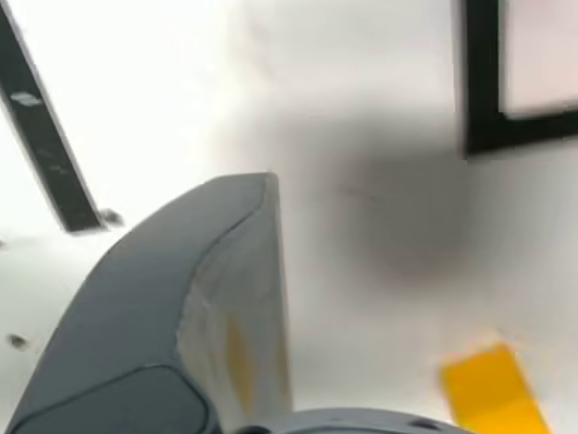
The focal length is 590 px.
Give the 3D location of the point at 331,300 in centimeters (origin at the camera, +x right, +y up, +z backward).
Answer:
(2.2, -4.3, -30.3)

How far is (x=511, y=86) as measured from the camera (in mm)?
245

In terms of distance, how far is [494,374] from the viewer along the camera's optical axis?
0.310 meters

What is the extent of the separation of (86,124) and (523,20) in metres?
0.183

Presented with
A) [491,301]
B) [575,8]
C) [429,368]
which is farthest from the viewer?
[429,368]

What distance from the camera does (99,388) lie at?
0.072 m

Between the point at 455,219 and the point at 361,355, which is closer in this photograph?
the point at 455,219

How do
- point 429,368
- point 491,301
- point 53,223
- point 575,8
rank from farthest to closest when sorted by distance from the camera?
point 429,368, point 491,301, point 53,223, point 575,8

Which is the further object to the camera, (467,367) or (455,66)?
(467,367)

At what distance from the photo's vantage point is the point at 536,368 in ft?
1.087

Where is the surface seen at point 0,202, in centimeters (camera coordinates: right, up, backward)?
(-13.5, 0.7, -26.9)

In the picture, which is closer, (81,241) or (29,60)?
(29,60)

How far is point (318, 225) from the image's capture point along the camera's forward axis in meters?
0.279

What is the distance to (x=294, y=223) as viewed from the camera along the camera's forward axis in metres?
0.278

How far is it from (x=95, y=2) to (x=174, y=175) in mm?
79

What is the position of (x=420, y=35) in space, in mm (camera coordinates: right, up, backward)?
(51, 72, -233)

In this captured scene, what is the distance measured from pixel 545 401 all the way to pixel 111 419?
338 millimetres

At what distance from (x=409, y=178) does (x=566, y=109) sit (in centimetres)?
7.1

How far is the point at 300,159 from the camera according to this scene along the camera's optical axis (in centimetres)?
26.0

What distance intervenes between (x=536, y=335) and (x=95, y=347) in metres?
0.292

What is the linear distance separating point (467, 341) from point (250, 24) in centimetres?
20.3

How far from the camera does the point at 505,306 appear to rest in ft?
1.007

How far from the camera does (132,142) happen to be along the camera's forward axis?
0.255 m
